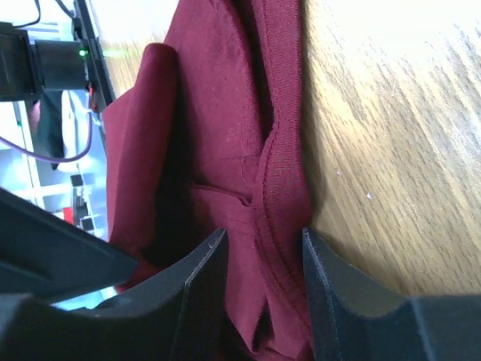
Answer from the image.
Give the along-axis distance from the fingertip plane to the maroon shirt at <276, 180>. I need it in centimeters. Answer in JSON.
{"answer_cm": 1.3}
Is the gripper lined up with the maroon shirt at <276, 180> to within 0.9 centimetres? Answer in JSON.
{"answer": false}
